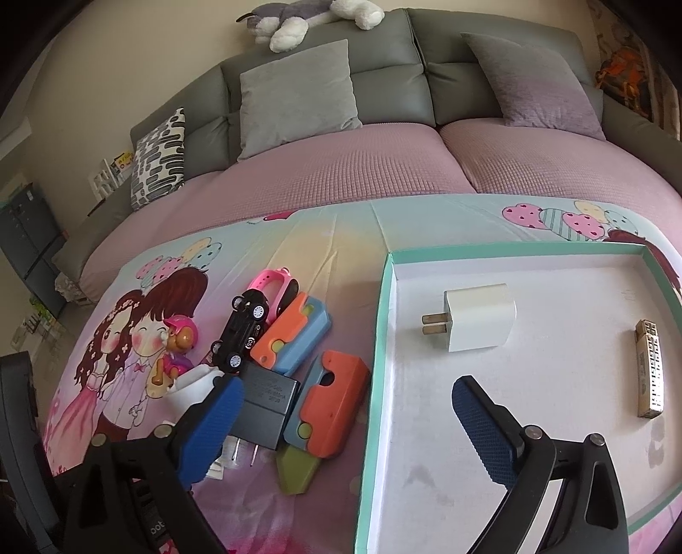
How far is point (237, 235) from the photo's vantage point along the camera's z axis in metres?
0.35

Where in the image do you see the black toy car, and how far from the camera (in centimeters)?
[245,337], 19.2 centimeters

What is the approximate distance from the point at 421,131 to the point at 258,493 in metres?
0.79

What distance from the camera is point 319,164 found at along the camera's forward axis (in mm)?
482

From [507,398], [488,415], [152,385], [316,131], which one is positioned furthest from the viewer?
[316,131]

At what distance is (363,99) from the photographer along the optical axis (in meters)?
0.64

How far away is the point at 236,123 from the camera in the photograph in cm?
80.0

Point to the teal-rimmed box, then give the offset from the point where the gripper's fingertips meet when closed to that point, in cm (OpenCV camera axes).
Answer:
(380, 341), offset (2.0, -1.2, 3.0)

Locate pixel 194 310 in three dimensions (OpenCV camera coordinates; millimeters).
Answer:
(-173, 10, 265)

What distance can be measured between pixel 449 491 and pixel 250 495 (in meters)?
0.13

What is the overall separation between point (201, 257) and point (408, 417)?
1.120 feet

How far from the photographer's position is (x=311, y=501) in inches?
5.00

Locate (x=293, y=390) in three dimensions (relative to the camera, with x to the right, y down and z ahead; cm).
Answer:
(-3.4, 5.8, 16.2)

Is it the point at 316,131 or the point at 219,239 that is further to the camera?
the point at 316,131

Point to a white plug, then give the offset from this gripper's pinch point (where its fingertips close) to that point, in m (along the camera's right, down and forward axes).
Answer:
(478, 318), offset (0.075, -0.027, 0.007)

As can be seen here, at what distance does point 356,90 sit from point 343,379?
86.2cm

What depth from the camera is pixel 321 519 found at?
11.8cm

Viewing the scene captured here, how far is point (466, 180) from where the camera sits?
0.38 m

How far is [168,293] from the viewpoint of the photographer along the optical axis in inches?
11.90

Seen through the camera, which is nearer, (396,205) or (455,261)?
(455,261)
